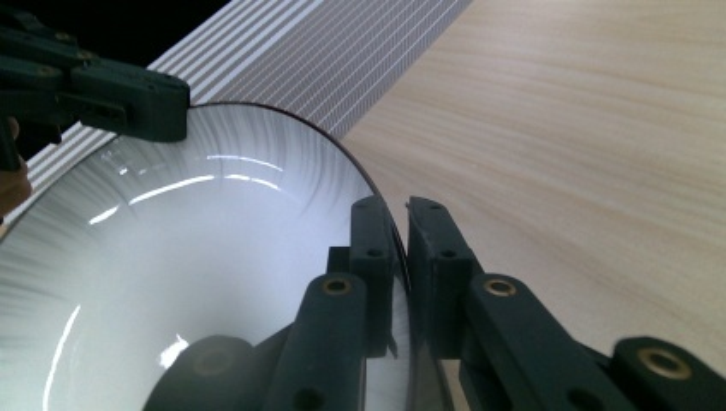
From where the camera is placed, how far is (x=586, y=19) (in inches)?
8.79

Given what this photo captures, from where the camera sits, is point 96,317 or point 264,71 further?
point 264,71

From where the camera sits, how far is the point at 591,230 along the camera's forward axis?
14.9 centimetres

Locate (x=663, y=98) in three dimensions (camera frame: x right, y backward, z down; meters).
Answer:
(0.142, -0.174, -0.050)

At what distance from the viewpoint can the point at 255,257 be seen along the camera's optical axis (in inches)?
7.27

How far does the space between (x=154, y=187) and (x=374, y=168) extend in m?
0.115

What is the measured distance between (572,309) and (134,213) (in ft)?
0.676

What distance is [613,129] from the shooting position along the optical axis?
17.3cm

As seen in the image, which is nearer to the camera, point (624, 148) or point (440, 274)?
point (440, 274)

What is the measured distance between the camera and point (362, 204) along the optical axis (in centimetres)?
10.3

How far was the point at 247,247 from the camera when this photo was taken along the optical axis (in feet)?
0.611

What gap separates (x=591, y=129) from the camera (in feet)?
0.580

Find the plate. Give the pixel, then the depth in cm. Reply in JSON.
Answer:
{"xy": [173, 283], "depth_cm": 18.8}

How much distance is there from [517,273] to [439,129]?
0.308ft

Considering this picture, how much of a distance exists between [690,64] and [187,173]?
0.256 meters

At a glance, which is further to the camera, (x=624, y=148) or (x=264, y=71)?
(x=264, y=71)

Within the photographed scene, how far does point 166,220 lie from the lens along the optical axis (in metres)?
0.192

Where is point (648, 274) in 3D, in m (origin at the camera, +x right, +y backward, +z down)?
(0.104, -0.134, 0.026)
